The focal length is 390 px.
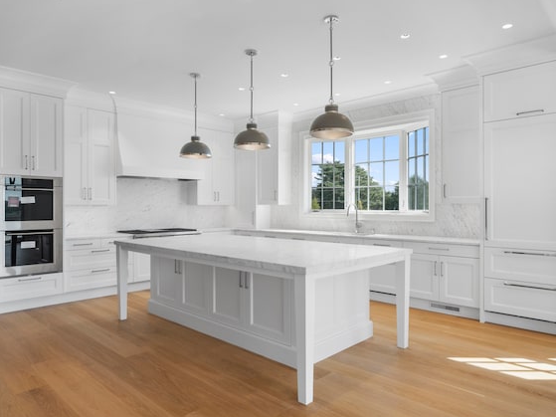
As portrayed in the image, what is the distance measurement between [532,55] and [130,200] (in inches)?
213

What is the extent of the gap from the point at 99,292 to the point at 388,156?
14.5ft

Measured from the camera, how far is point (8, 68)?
4.38m

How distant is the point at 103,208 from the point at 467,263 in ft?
16.0

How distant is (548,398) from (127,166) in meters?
5.24

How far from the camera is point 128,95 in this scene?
5.43m

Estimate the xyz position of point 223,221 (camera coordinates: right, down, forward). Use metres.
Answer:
(-1.02, 0.24, 7.36)

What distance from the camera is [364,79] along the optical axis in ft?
15.4

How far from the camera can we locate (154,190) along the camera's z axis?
6379 mm

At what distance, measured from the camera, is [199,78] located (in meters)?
4.68

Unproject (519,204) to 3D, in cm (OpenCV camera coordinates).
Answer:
(238, -4, 382)

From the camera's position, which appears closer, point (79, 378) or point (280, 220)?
point (79, 378)

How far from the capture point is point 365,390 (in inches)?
101

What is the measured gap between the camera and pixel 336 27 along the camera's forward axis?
334 cm

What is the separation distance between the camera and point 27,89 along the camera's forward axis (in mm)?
4655

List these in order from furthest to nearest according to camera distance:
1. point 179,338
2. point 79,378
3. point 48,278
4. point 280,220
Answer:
1. point 280,220
2. point 48,278
3. point 179,338
4. point 79,378

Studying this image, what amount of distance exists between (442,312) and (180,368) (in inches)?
118

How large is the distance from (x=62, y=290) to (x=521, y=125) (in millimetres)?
5496

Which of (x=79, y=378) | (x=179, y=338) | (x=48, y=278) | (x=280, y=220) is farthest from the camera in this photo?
(x=280, y=220)

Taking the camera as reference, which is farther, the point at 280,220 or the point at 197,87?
the point at 280,220

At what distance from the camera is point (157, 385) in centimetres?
268

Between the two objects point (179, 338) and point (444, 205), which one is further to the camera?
point (444, 205)

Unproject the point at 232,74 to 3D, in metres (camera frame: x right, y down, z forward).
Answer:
(-0.52, -1.55, 4.53)
